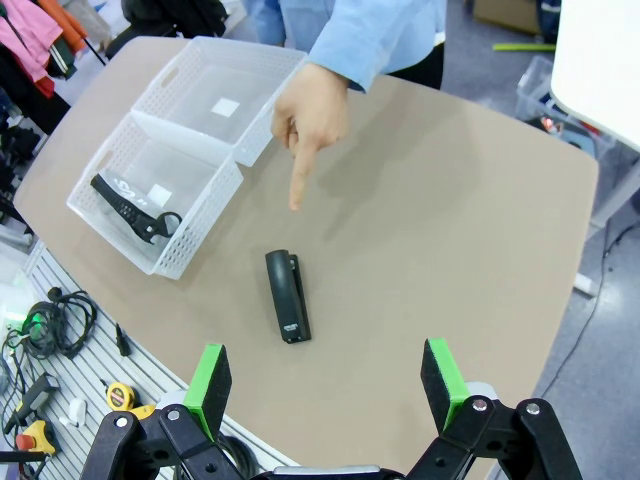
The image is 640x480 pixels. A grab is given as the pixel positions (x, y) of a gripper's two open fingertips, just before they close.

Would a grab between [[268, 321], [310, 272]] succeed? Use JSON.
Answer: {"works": true}

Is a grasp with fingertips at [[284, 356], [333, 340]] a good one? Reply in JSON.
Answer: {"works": false, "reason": "misses"}

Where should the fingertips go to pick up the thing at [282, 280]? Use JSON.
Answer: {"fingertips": [[271, 300], [308, 292]]}

